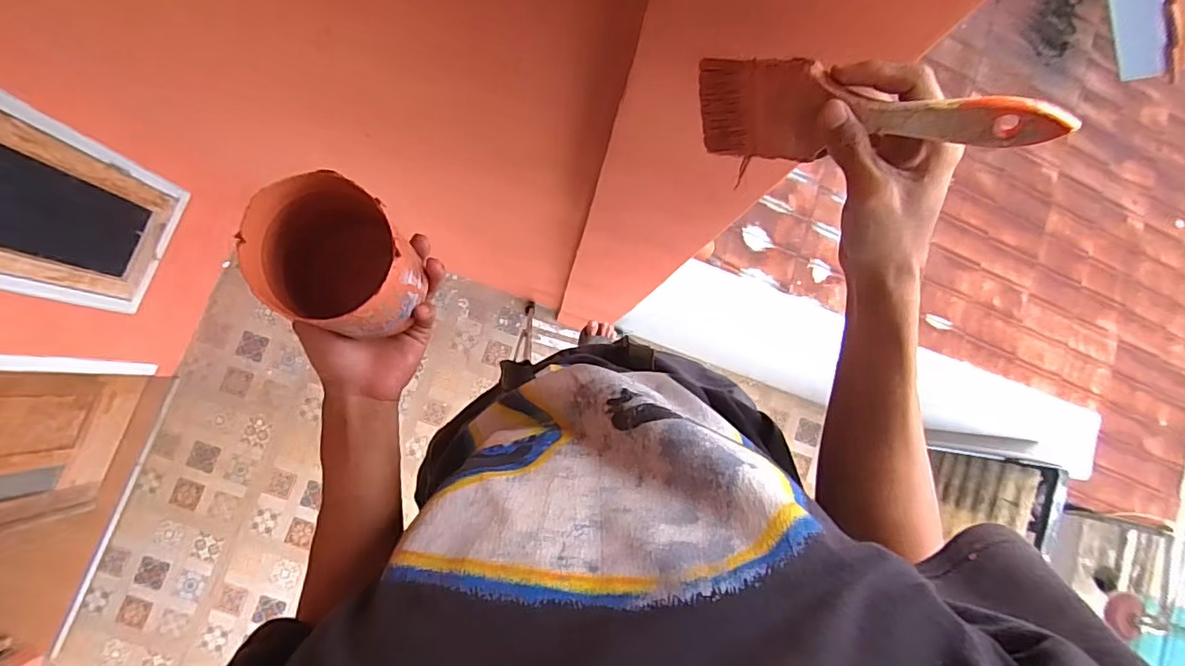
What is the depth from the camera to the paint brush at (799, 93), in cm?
32.3
